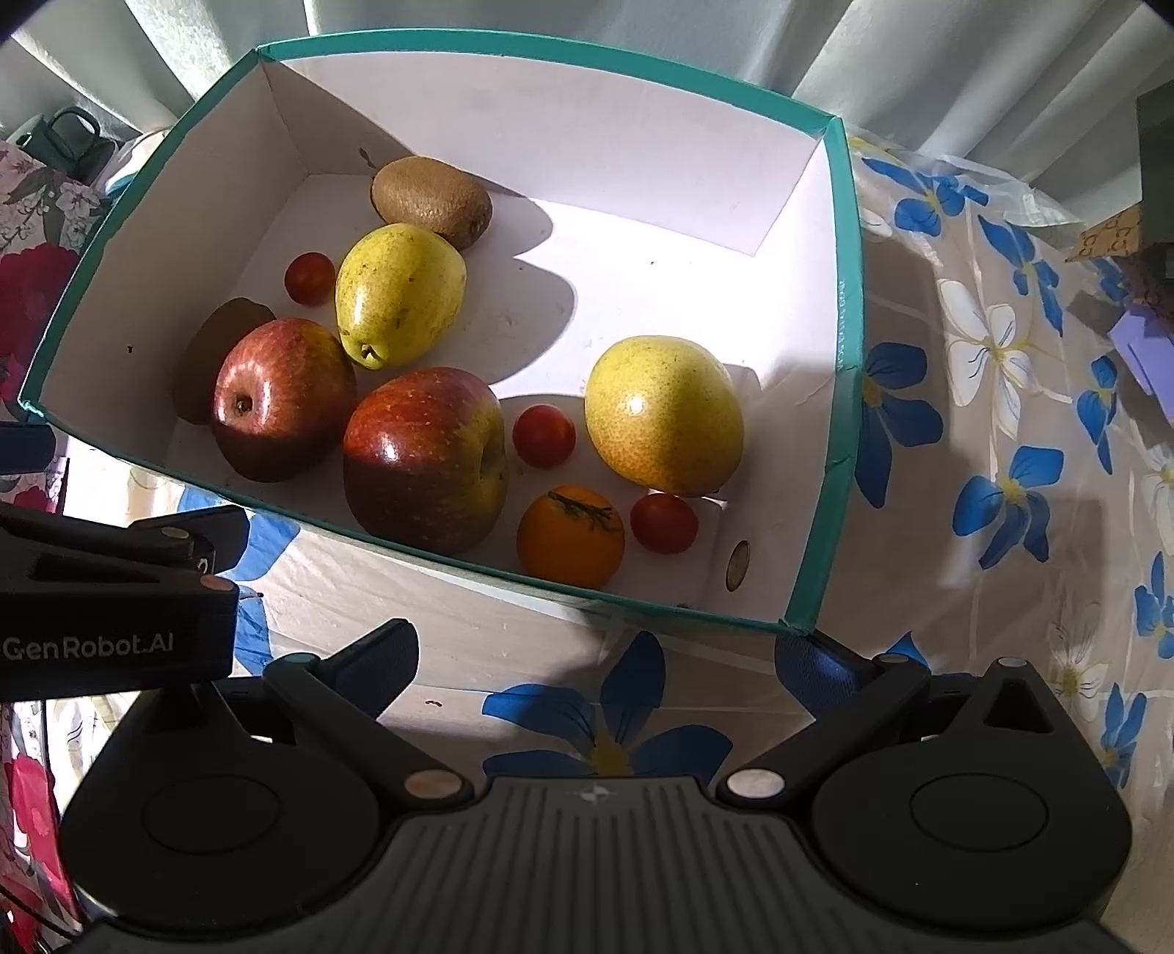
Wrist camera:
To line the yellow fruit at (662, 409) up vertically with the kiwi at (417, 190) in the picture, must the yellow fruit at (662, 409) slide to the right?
No

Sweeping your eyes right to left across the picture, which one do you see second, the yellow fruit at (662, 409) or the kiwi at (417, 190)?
The kiwi

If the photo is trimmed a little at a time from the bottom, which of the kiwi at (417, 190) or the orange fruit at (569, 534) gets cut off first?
The orange fruit

